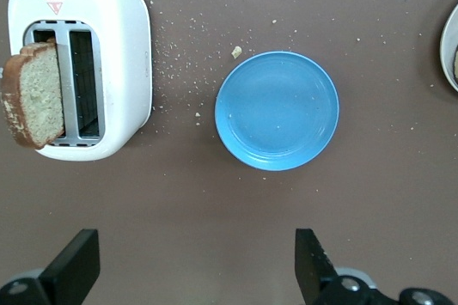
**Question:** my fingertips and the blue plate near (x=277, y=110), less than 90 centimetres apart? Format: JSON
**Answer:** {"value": true}

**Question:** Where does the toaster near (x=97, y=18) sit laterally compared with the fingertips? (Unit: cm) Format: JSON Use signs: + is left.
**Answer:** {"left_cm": 12.5}

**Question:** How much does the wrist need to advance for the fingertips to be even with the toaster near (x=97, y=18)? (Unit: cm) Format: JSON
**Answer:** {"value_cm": 21.7}

